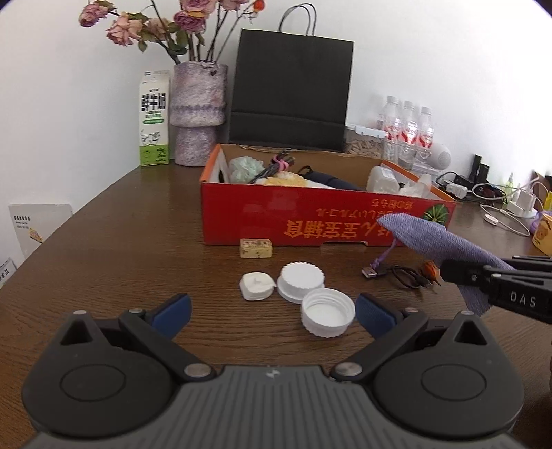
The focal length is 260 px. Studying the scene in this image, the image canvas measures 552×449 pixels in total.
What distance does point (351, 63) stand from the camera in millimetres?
456

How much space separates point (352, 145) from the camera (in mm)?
556

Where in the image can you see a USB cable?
(396,272)

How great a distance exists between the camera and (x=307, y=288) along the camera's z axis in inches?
7.95

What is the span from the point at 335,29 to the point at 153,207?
61.8cm

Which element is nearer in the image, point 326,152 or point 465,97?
point 326,152

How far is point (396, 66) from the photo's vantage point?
555mm

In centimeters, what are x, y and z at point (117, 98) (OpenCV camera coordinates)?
(-43.3, -36.8, 54.9)

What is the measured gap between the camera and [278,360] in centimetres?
15.7

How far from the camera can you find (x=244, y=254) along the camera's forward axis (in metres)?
0.255

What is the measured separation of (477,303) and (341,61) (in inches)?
20.55

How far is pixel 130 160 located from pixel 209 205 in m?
0.550

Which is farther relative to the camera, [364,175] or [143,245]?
[364,175]

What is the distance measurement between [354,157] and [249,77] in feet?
0.911

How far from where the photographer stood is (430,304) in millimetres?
211

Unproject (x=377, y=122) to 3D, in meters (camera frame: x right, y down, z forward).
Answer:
(0.281, -0.293, 0.615)

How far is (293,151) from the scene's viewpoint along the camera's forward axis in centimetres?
45.2

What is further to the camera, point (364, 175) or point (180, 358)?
point (364, 175)
